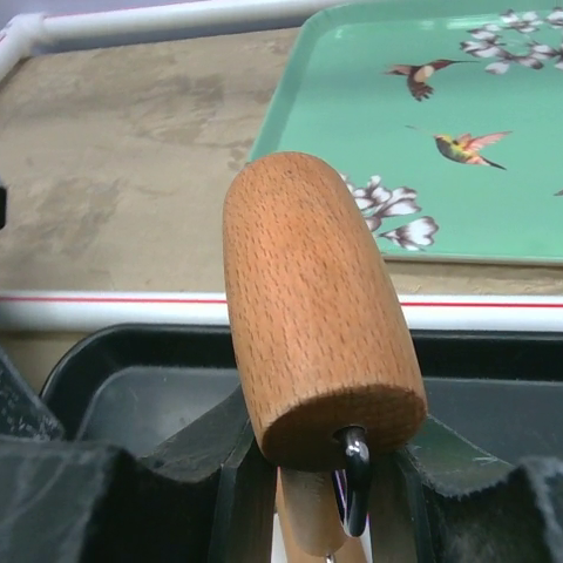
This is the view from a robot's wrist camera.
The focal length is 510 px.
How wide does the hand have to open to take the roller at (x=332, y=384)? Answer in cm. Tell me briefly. The roller at (x=332, y=384): about 2.8 centimetres.
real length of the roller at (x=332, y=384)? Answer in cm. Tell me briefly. close to 6.8 centimetres
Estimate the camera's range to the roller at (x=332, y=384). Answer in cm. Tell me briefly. Somewhere near 7.4 centimetres.
